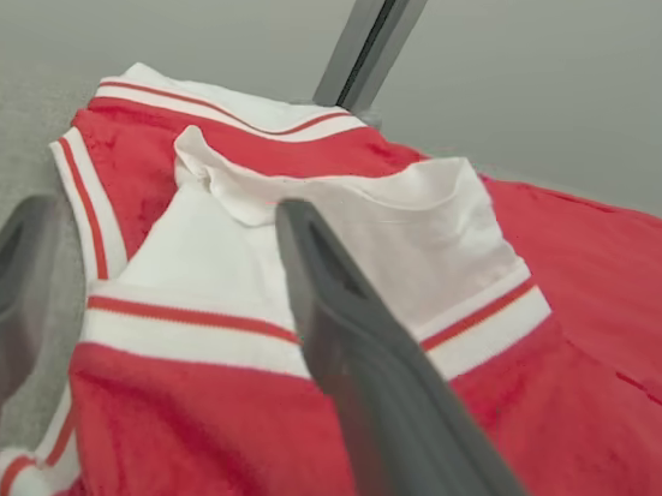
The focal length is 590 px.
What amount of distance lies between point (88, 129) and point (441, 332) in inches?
6.42

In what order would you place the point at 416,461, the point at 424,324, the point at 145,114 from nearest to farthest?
1. the point at 416,461
2. the point at 424,324
3. the point at 145,114

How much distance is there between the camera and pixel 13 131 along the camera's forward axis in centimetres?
24.0

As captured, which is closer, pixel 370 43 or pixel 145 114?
pixel 145 114

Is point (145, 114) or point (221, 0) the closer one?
point (145, 114)

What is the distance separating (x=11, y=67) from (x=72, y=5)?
0.285 metres

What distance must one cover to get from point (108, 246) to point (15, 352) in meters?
0.130

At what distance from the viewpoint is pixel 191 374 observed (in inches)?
5.47

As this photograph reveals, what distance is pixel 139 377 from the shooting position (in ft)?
0.439

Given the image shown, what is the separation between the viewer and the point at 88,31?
1.785 ft

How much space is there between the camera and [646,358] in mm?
271

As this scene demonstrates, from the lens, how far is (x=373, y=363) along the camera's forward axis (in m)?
0.078

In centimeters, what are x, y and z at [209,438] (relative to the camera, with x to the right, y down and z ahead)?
(-2.7, 4.3, 13.6)

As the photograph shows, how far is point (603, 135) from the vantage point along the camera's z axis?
773 mm

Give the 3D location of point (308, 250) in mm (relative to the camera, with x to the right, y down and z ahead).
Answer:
(-3, 0, 94)

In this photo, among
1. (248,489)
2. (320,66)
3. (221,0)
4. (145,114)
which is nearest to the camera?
(248,489)

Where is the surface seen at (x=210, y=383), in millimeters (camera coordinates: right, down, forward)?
(-28, 32, 140)

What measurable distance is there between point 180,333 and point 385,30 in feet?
1.852

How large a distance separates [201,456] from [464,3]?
1.946 ft

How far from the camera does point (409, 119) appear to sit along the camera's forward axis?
711mm

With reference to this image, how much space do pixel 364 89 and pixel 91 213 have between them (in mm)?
518

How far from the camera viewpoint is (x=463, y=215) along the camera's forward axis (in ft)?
0.667
